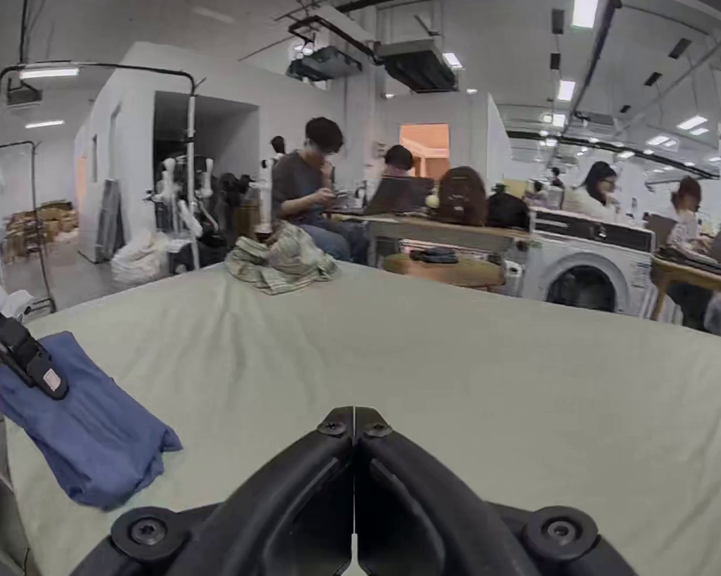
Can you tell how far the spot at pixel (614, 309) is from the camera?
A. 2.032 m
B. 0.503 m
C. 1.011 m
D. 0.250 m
C
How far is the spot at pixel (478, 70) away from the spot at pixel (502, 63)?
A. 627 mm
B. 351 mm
A
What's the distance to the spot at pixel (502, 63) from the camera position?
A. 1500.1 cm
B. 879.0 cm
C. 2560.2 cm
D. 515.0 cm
D
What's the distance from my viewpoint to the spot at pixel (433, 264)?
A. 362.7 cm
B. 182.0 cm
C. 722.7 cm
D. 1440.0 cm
B
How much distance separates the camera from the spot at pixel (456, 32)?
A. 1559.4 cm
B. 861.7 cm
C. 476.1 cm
C
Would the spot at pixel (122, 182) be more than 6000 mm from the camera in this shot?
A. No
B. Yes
A
